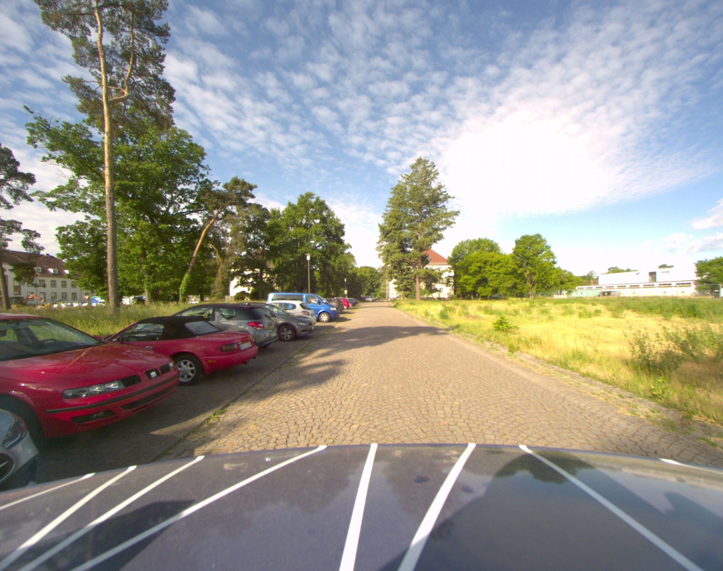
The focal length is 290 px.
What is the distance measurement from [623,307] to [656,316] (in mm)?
3693

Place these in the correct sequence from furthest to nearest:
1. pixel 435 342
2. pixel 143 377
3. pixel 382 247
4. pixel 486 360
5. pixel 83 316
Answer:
pixel 382 247 → pixel 83 316 → pixel 435 342 → pixel 486 360 → pixel 143 377

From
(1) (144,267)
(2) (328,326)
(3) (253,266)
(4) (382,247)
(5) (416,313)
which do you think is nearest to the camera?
(2) (328,326)

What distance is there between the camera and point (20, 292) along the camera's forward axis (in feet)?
275

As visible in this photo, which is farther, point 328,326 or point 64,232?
point 64,232

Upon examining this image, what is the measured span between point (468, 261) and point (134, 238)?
58791 millimetres

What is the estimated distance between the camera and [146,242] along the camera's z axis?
3903 cm

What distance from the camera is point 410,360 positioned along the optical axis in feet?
24.4

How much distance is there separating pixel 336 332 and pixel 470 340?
644 cm

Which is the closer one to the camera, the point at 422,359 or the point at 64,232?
the point at 422,359

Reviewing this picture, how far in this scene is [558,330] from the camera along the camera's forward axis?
37.8 ft

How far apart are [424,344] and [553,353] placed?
3.99m

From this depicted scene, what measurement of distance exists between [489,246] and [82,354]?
83.4m

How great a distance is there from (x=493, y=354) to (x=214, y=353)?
7.33 meters

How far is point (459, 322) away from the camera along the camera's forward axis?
14697 millimetres

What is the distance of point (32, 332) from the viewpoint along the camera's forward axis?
408 cm

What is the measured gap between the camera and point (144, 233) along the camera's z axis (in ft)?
134

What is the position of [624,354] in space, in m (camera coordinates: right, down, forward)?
(6.75, 1.77, 6.99)

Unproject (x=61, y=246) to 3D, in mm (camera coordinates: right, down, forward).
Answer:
(-56308, -7131, 57987)

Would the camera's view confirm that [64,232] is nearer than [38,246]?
No

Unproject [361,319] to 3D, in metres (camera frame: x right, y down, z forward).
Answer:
(0.12, 2.56, 21.72)

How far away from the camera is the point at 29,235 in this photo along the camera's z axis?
40.2 metres

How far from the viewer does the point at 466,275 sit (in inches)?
2466
